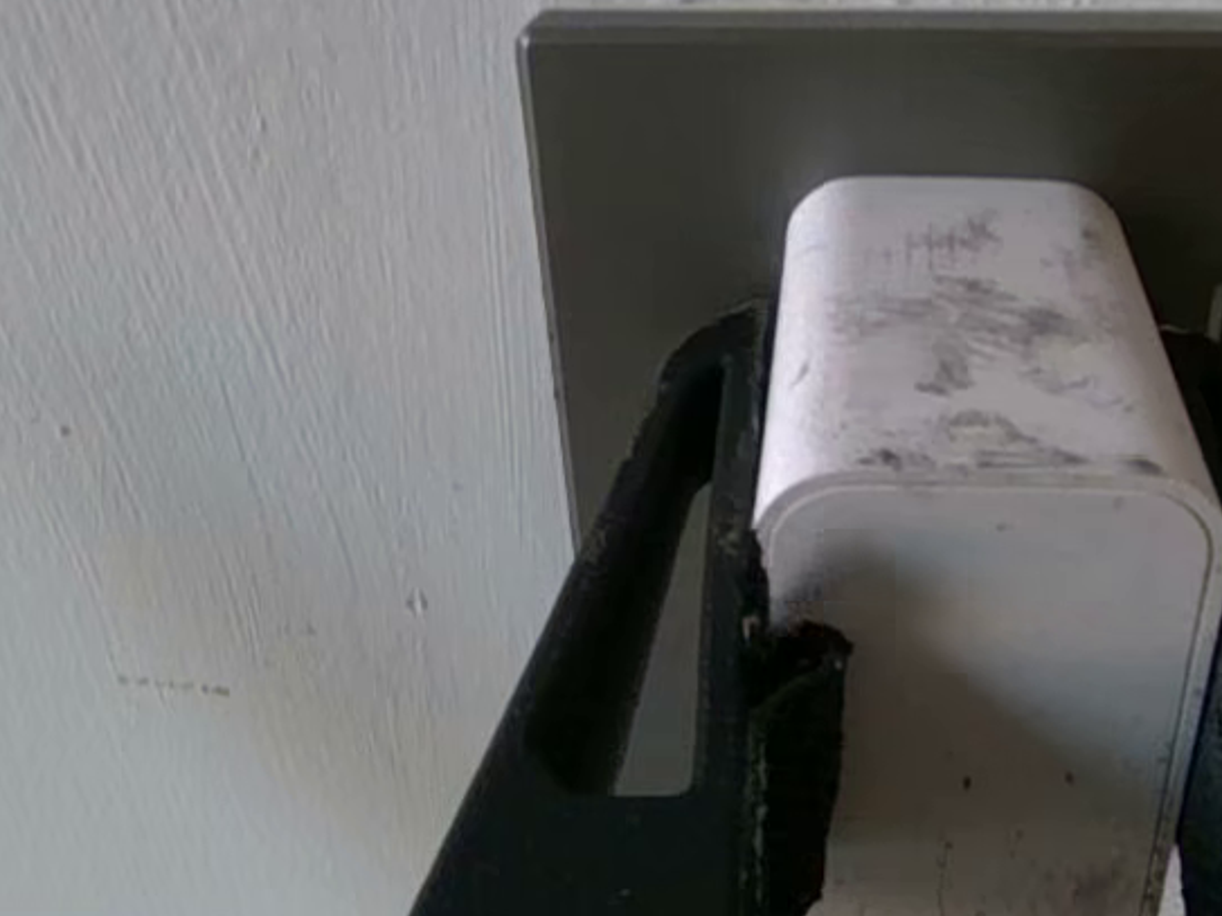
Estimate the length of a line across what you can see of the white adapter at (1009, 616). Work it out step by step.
True size ≈ 2.8 cm
Opposite edges: (771, 600), (1215, 630)
Apparent size = √((1215 - 771)² + (630 - 600)²) = 445 px
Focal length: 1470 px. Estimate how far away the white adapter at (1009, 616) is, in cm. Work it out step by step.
Distance from the camera = focal length · true size / apparent size = 1470 · 2.8 / 445 = 9.2 cm
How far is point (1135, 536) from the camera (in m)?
0.09
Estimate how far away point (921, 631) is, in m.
0.09
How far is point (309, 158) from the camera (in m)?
0.13
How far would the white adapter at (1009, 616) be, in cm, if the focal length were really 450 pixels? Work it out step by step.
Distance from the camera = focal length · true size / apparent size = 450 · 2.8 / 445 = 2.8 cm
